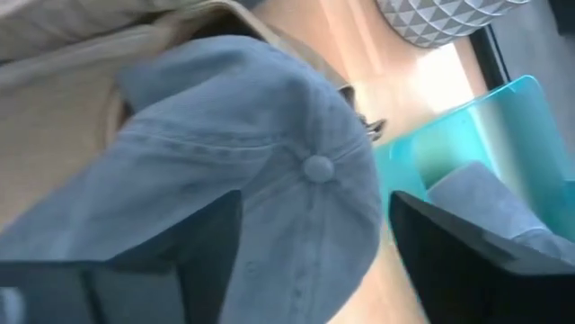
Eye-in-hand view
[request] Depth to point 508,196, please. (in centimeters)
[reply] approximately 26.2 cm
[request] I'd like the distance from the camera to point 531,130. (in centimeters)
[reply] approximately 29.9 cm
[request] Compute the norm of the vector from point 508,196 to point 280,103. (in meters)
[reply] approximately 0.251 m
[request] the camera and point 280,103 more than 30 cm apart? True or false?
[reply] false
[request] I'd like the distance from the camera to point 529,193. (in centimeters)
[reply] approximately 32.3 cm
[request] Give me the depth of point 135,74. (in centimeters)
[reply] approximately 15.4 cm
